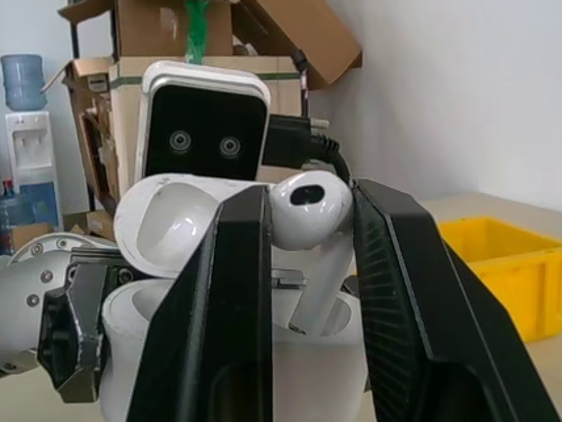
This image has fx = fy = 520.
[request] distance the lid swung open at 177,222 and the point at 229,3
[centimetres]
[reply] 101.1 cm
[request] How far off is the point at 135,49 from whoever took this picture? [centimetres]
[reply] 98.9 cm
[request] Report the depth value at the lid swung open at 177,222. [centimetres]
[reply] 11.1 cm
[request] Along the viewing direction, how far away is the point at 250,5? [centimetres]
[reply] 102.9 cm
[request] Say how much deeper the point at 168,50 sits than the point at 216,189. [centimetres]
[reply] 88.6 cm
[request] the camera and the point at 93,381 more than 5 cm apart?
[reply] Yes
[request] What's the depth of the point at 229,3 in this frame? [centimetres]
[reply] 102.4 cm
